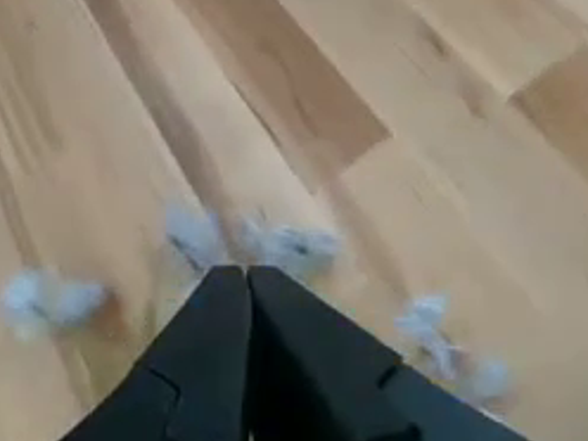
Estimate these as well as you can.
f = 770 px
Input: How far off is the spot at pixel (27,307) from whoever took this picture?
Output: 37.4 cm.
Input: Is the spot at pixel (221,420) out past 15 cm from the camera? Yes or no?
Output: No.
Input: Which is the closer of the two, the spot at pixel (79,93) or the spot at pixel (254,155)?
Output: The spot at pixel (254,155).
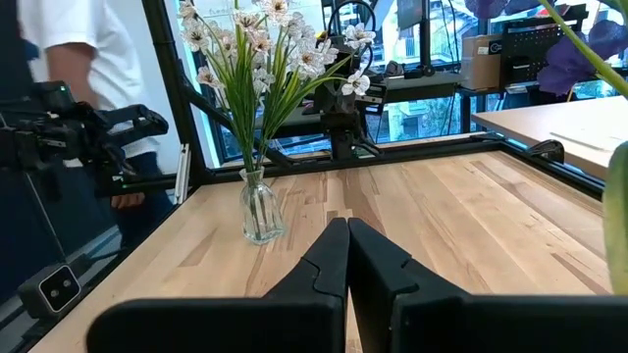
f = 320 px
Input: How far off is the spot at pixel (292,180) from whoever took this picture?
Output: 72.7 cm.
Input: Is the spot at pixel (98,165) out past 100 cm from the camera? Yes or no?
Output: No.
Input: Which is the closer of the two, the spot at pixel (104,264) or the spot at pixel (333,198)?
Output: The spot at pixel (104,264).
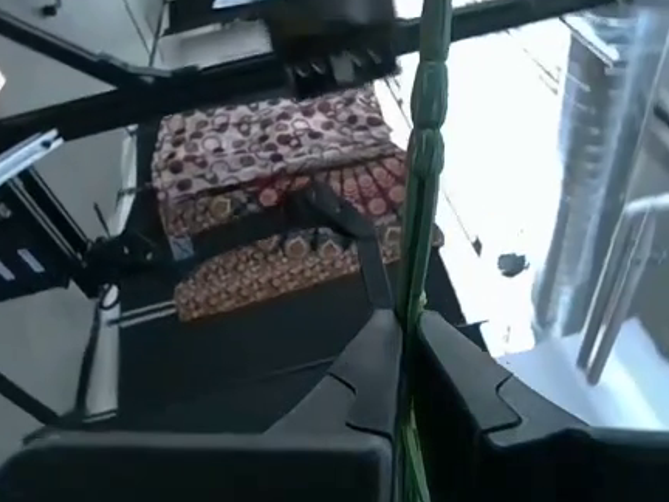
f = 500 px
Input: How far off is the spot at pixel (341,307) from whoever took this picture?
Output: 238.4 cm.
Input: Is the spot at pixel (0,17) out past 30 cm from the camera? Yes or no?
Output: Yes.
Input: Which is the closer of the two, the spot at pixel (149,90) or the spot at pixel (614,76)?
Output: The spot at pixel (149,90).
